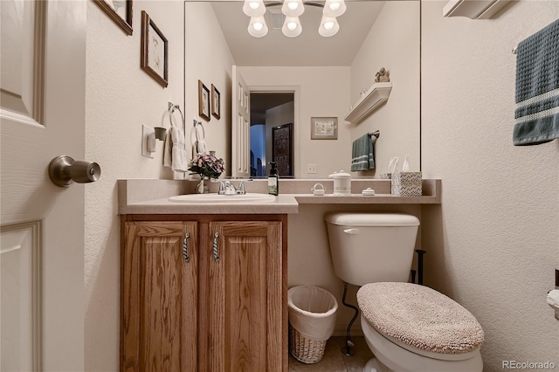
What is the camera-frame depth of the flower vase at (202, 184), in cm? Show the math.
Opposite edges: (203, 176), (203, 193)
Real size parallel to the image plane ≈ 10.2 cm
Size in the image = 193 - 176 = 17 px
Focal length ≈ 250 px
Depth = focal length · real size / size in the image = 250 · 10.2 / 17 = 150.0 cm
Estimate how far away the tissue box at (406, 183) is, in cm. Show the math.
Opposite edges: (391, 183), (422, 183)
Real size parallel to the image plane ≈ 17.3 cm
Size in the image = 422 - 391 = 31 px
Depth = focal length · real size / size in the image = 250 · 17.3 / 31 = 139.5 cm
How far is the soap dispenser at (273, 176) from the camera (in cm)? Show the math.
Opposite edges: (273, 161), (273, 195)
Real size parallel to the image plane ≈ 19.2 cm
Size in the image = 195 - 161 = 34 px
Depth = focal length · real size / size in the image = 250 · 19.2 / 34 = 141.2 cm
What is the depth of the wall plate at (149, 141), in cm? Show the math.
Opposite edges: (149, 126), (148, 157)
Real size parallel to the image plane ≈ 13.8 cm
Size in the image = √((149 - 148)² + (157 - 126)²) = 31 px
Depth = focal length · real size / size in the image = 250 · 13.8 / 31 = 111.3 cm
